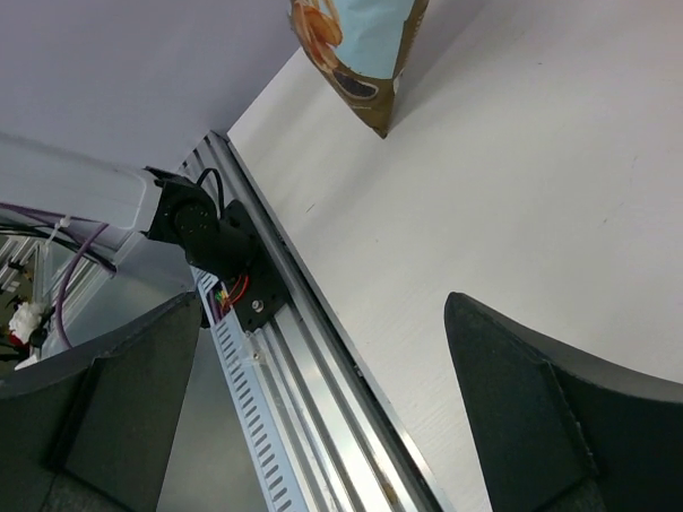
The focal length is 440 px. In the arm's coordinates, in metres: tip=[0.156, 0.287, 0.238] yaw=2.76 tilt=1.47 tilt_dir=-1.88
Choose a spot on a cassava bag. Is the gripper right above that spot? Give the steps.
Cassava bag: pixel (355, 17)
Where the gripper would land: (525, 413)
Offset right in the picture: about -0.016 m
Offset up in the picture: about 0.278 m
Picture right, in the arm's axes = (cos(yaw), sin(yaw)) = (cos(2.76), sin(2.76)) = (-0.928, 0.372)
Picture up, in the arm's axes = (-sin(yaw), cos(yaw)) = (-0.372, -0.928)
Move = offset right * picture right + offset up * picture up = -0.016 * (-0.928, 0.372) + 0.278 * (-0.372, -0.928) = (-0.089, -0.264) m
Target = tip + move = (0.156, 0.287) + (-0.089, -0.264) = (0.067, 0.023) m
Distance to move = sqrt((-0.089)^2 + (-0.264)^2) = 0.279 m
Lined up (within 0.02 m)? 0.279 >= 0.02, so no
